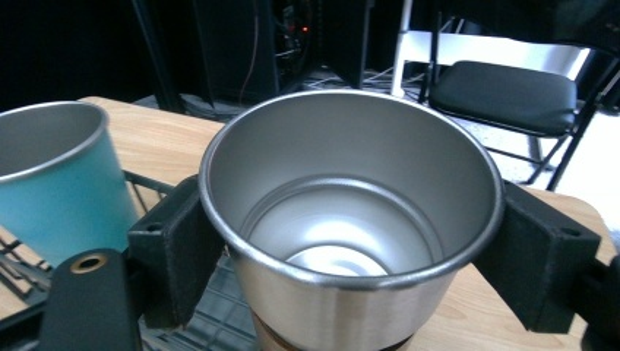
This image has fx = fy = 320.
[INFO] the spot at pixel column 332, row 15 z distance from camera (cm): 175.5
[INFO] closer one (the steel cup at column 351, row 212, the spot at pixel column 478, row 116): steel cup at column 351, row 212
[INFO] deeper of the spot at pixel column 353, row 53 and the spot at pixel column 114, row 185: spot at pixel column 353, row 53
